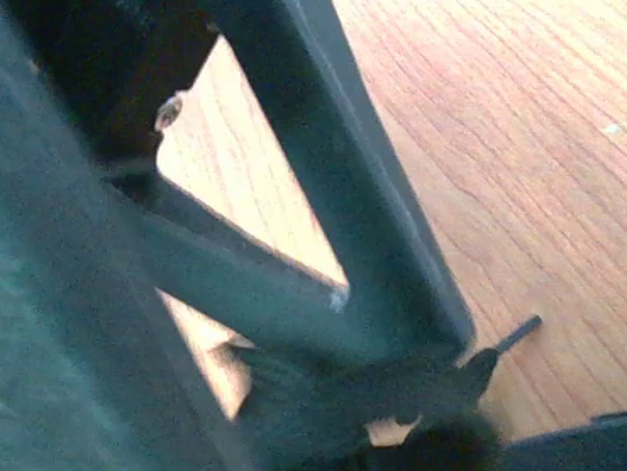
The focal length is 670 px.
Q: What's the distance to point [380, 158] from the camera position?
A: Around 8.0 cm
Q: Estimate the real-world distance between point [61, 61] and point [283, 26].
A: Around 3.8 cm
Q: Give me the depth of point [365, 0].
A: Around 33.6 cm
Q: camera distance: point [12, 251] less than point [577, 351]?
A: Yes
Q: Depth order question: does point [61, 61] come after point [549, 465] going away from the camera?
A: No
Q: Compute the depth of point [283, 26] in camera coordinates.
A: Around 8.1 cm
